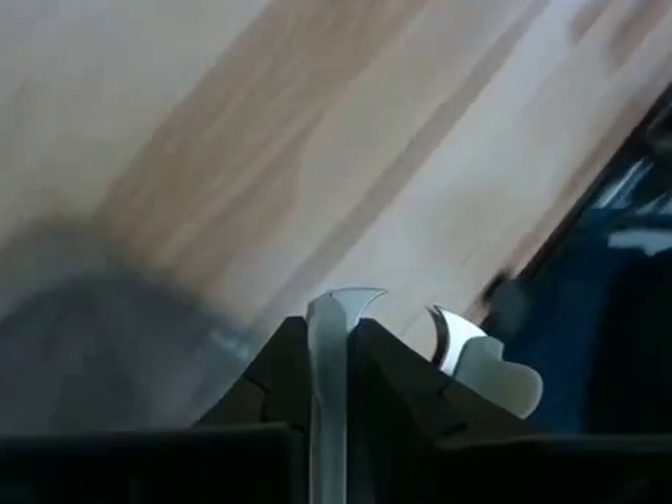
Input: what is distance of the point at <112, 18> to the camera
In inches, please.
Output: 5.6 in, roughly.
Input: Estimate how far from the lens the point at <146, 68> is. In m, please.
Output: Its depth is about 0.152 m.
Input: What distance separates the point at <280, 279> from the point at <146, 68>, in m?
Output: Estimated: 0.101 m.
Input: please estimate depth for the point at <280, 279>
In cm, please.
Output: 21.1 cm from the camera.
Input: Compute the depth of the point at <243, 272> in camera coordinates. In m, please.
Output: Its depth is about 0.199 m.
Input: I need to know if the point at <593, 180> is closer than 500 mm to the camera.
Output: Yes
